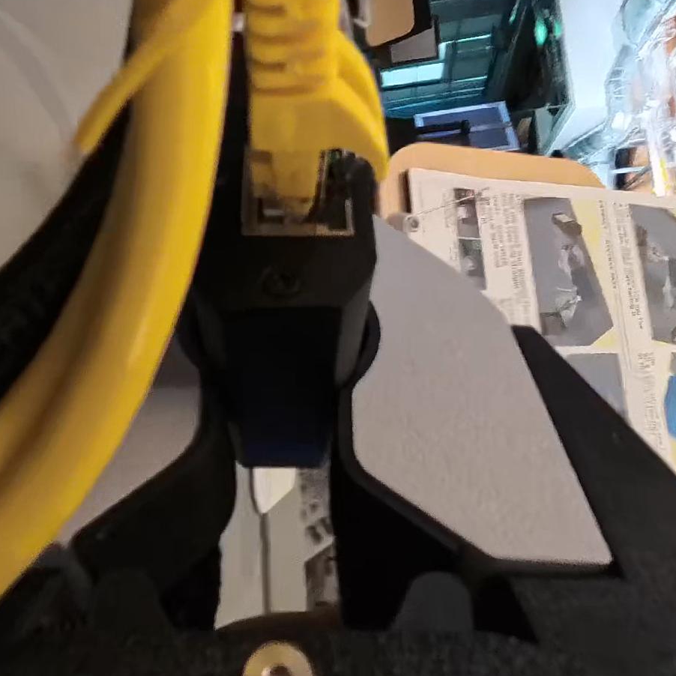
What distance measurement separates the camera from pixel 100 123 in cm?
4.8

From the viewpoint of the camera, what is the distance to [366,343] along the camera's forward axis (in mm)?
91

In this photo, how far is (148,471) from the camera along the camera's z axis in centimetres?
7.0

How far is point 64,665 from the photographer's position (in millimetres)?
52

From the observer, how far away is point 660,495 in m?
0.07

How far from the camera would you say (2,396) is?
54 millimetres

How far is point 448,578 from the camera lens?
65 mm

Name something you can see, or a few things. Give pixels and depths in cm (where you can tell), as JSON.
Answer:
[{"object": "yellow ethernet cord", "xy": [294, 44]}, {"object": "slim black box-shaped switch", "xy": [285, 333], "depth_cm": 7.1}]

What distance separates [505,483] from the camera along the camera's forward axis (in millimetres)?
74
